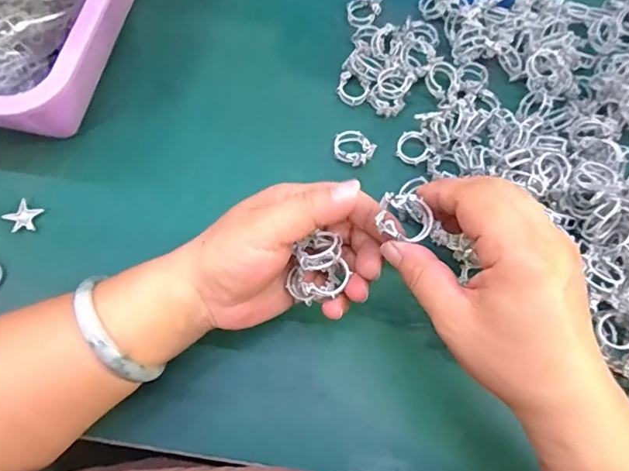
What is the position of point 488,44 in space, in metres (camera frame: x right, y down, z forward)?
(0.141, -0.155, 0.388)

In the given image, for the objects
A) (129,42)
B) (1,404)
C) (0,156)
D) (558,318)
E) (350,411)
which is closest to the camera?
(558,318)

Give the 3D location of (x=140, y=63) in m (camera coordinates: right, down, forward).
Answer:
(-0.143, -0.142, 0.397)

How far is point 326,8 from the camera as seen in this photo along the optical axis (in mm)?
435

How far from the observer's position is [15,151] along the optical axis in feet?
1.219

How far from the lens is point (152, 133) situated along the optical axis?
375 mm

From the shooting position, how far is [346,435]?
295 mm

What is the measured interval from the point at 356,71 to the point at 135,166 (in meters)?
0.190

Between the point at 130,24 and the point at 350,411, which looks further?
the point at 130,24

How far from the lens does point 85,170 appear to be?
1.187ft

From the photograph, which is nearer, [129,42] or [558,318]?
[558,318]

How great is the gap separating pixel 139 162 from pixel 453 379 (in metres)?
0.276

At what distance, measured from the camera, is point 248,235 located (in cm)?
23.6

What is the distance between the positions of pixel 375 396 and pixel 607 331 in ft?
0.526

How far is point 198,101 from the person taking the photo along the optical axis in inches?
15.32

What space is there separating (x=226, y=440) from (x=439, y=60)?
318mm

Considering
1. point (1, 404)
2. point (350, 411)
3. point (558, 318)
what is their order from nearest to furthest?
1. point (558, 318)
2. point (1, 404)
3. point (350, 411)

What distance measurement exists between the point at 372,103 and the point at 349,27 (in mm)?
83

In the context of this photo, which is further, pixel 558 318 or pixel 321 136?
pixel 321 136

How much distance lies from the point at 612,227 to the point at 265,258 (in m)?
0.240

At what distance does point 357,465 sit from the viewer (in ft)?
0.949

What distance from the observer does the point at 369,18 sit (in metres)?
0.416

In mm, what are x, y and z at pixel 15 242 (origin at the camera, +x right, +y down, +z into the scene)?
(-210, 5, 337)
